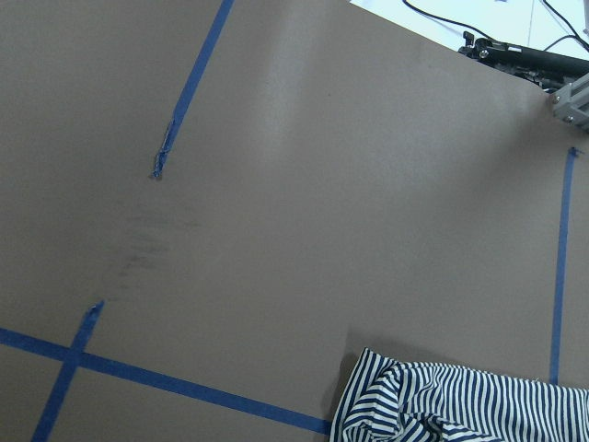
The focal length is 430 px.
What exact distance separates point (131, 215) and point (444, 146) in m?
0.303

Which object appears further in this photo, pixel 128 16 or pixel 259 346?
pixel 128 16

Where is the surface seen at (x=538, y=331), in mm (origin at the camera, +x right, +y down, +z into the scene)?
(230, 102, 403)

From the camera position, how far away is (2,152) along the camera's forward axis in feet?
1.069

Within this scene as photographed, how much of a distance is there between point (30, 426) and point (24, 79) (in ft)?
0.862

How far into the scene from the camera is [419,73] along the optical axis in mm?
448

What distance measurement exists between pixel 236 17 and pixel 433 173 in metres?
0.243

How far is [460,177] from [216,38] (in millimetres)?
271

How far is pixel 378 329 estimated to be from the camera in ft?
1.200

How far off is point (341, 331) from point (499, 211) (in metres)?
0.207

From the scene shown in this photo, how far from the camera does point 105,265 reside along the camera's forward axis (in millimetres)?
324

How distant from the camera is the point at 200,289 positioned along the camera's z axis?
1.107ft

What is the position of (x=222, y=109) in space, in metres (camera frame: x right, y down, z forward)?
(-0.065, -0.102, 0.381)

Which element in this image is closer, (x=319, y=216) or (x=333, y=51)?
(x=319, y=216)

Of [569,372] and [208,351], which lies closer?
[208,351]

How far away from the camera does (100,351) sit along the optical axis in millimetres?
308

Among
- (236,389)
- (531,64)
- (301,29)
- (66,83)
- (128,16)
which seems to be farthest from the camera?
(531,64)

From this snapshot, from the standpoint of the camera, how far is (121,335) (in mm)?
315

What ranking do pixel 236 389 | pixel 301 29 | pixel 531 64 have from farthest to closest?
pixel 531 64
pixel 301 29
pixel 236 389

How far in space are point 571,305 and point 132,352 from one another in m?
0.407

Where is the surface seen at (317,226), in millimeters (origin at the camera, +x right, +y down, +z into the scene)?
(20, 3, 376)

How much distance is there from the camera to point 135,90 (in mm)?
365

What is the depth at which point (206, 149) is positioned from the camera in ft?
1.207
